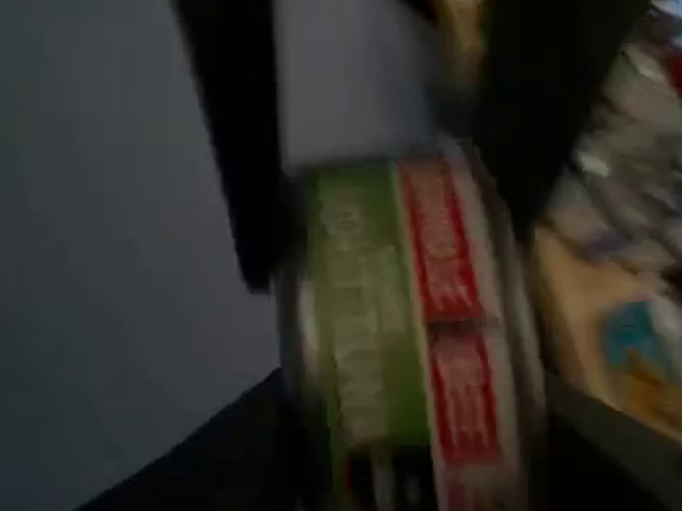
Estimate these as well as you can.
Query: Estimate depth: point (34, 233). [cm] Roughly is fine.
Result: I'd say 18cm.
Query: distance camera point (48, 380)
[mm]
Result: Maybe 165mm.
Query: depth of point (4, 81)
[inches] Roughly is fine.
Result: Estimated at 8in.
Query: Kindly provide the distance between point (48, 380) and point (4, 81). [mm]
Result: approx 98mm
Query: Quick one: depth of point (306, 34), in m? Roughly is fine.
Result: 0.36m or so.
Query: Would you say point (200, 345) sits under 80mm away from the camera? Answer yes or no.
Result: No
